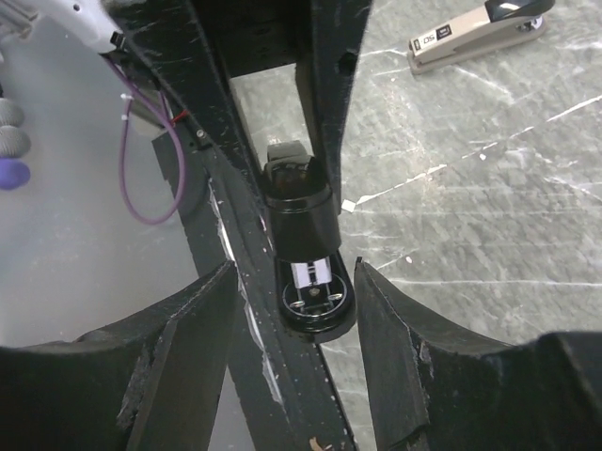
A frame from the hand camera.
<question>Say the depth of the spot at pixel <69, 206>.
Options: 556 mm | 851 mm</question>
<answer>556 mm</answer>
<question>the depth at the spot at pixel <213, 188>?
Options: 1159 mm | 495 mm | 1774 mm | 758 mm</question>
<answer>495 mm</answer>
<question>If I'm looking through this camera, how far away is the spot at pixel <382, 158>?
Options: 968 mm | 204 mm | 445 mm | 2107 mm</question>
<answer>445 mm</answer>
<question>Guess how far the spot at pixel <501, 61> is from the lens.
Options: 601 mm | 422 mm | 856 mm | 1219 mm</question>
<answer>422 mm</answer>
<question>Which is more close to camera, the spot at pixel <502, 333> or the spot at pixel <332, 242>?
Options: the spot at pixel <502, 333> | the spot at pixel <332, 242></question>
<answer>the spot at pixel <332, 242></answer>
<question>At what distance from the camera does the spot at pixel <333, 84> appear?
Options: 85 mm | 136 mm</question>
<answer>136 mm</answer>
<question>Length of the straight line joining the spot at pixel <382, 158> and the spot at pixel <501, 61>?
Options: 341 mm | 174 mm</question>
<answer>174 mm</answer>
